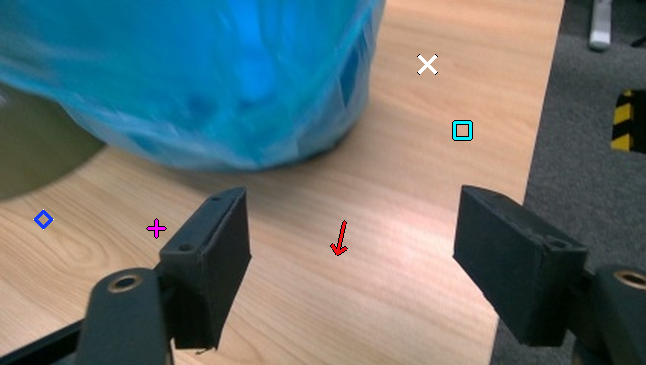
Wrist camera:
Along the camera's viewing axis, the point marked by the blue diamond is 22.3 centimeters out.
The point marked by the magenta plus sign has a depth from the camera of 21.5 centimeters.
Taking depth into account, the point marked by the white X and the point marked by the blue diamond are 32.5 centimeters apart.
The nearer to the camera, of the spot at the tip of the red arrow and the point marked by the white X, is the spot at the tip of the red arrow.
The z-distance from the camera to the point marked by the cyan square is 25.3 centimeters.
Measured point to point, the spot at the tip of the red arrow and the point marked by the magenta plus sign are 11.9 centimeters apart.
